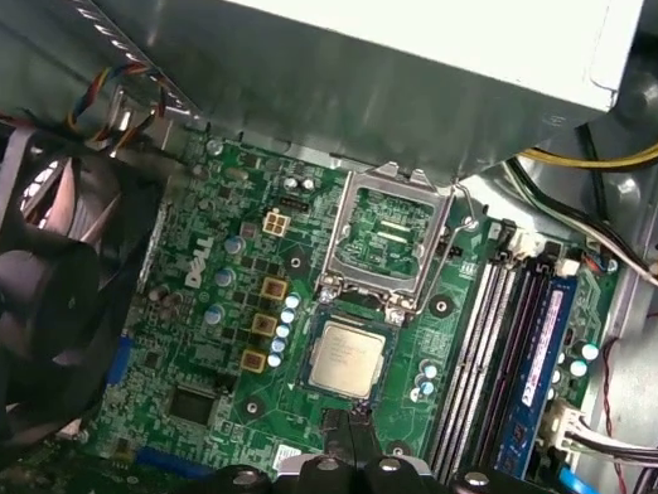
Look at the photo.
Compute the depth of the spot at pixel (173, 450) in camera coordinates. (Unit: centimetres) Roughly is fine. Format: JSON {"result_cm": 25}
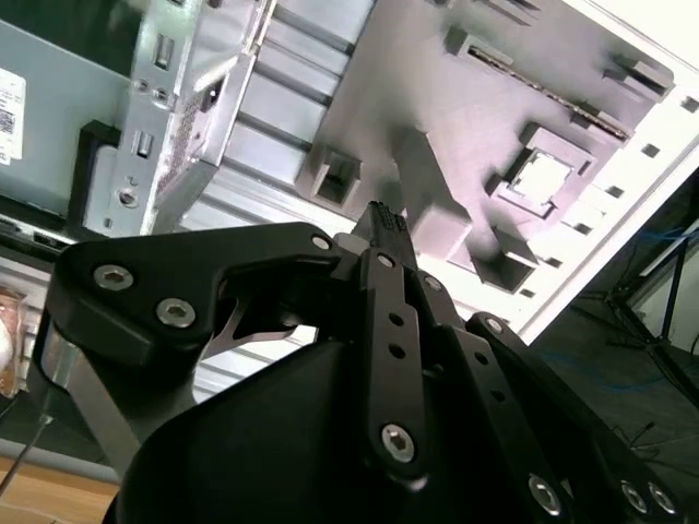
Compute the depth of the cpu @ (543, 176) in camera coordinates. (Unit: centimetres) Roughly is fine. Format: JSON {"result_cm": 34}
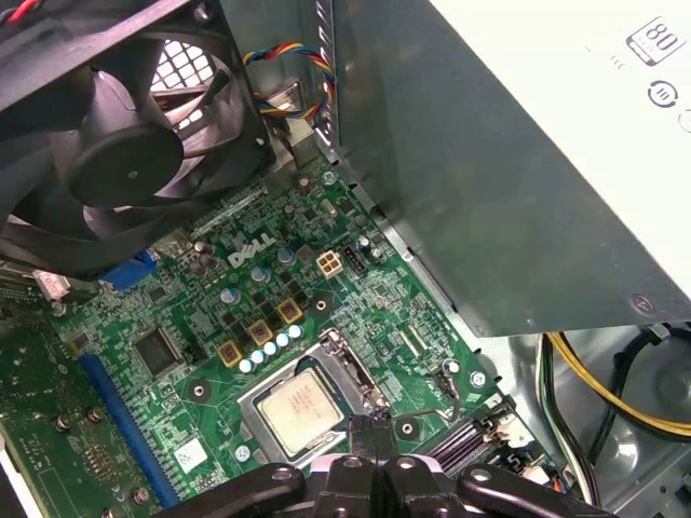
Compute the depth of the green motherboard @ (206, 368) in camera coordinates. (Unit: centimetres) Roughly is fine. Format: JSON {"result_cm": 22}
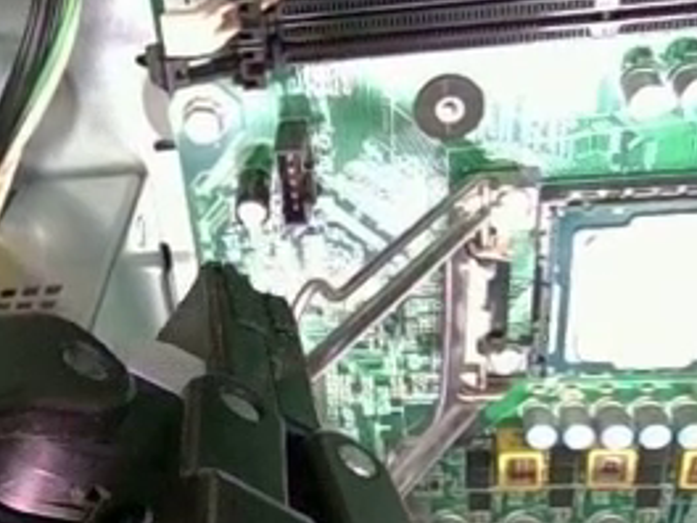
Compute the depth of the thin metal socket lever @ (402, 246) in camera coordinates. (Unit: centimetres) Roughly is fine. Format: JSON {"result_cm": 21}
